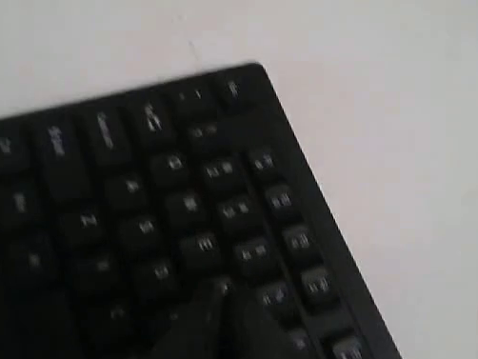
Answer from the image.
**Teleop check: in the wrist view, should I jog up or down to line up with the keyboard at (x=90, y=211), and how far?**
Target offset 1.1 cm up.

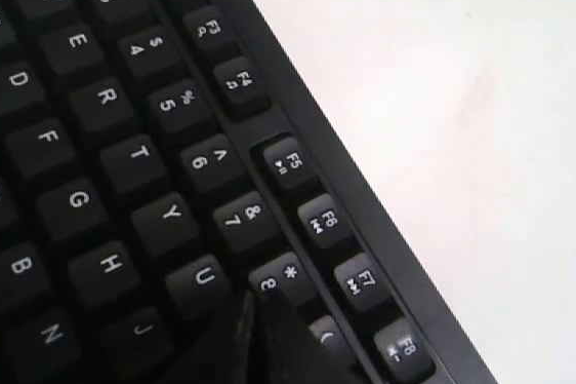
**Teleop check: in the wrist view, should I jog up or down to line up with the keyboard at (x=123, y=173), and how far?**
Target offset 3.6 cm up.

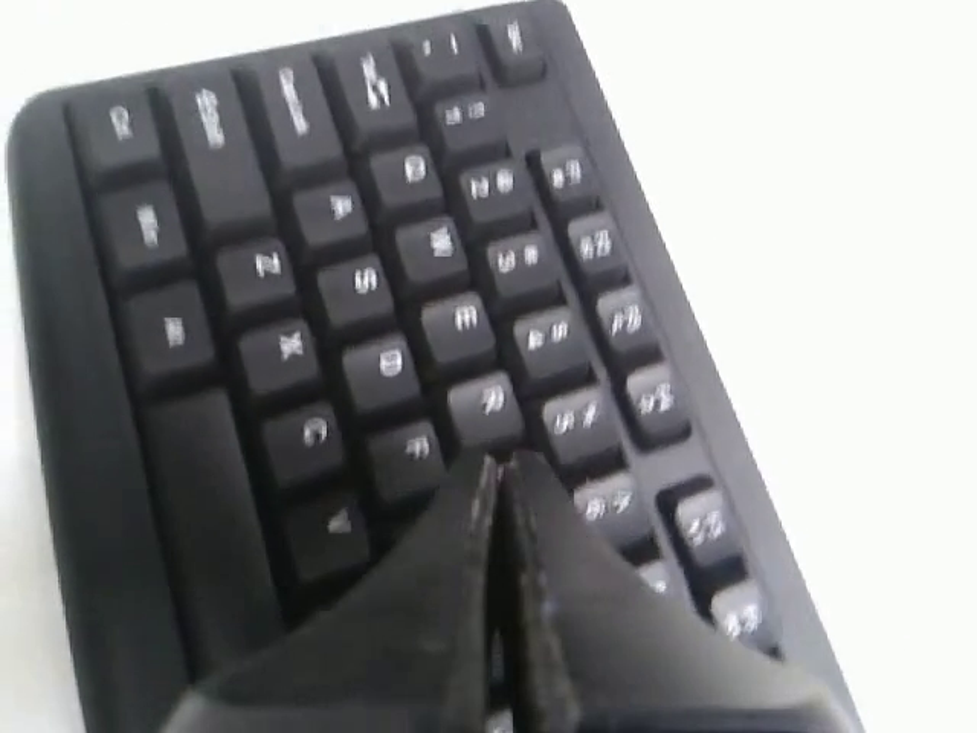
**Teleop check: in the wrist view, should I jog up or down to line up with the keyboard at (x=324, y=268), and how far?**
Target offset 2.9 cm up.

